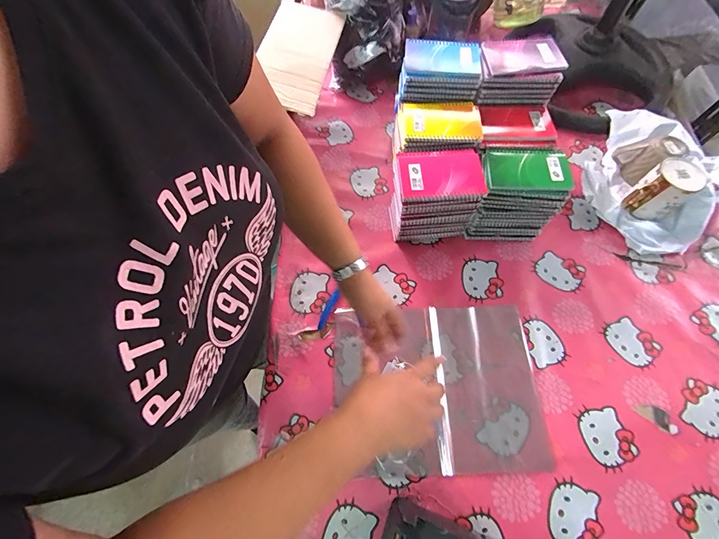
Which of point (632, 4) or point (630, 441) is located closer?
point (630, 441)

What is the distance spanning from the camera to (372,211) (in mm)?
699

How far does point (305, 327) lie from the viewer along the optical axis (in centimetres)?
59.3

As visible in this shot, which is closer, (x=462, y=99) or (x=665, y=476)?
(x=665, y=476)

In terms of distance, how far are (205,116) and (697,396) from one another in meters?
0.76

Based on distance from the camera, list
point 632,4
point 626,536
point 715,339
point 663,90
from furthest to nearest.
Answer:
point 632,4, point 663,90, point 715,339, point 626,536

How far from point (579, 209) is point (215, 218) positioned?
711mm

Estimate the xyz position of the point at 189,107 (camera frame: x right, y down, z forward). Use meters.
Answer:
(-0.106, -0.102, 0.215)

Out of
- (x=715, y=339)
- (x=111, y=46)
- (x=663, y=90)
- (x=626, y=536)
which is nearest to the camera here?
(x=111, y=46)

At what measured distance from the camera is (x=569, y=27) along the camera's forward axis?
85.0 cm

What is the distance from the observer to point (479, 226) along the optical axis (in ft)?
2.10

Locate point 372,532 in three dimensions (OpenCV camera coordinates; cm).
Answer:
(1.9, 36.4, 47.4)

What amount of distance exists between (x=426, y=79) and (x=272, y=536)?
664 millimetres

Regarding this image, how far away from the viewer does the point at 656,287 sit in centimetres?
61.7

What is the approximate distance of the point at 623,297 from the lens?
2.006ft

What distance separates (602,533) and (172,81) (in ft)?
2.30

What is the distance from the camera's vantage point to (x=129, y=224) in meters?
0.20

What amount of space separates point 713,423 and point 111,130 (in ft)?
2.64

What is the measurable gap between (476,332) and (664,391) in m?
0.30

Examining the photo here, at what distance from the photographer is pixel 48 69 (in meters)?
0.15

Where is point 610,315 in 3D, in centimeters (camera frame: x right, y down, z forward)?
(43.5, 8.0, 59.6)

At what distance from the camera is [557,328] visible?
58.9 cm
